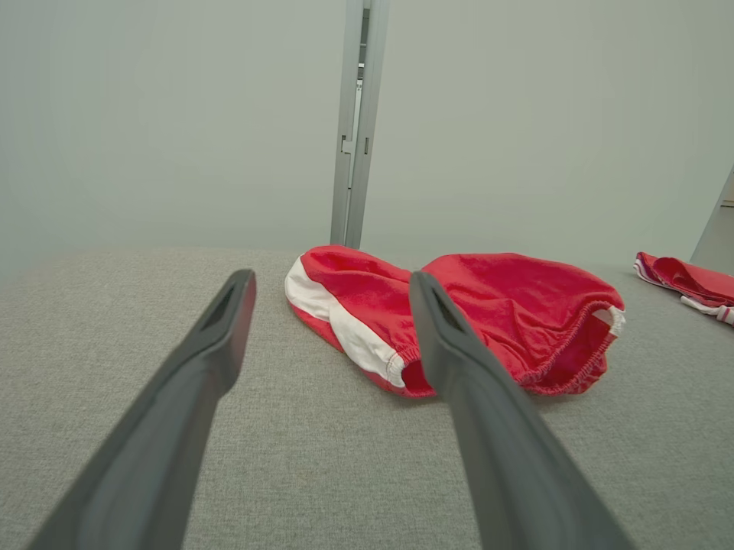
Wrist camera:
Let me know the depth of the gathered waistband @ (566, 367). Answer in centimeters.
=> 30.7 cm
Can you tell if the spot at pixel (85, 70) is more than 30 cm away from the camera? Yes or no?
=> yes
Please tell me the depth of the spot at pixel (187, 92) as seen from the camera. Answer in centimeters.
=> 68.8 cm
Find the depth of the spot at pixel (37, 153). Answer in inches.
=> 26.5 in
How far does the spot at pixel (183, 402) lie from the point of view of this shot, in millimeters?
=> 64 mm
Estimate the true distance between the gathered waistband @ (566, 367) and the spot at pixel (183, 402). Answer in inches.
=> 12.2 in
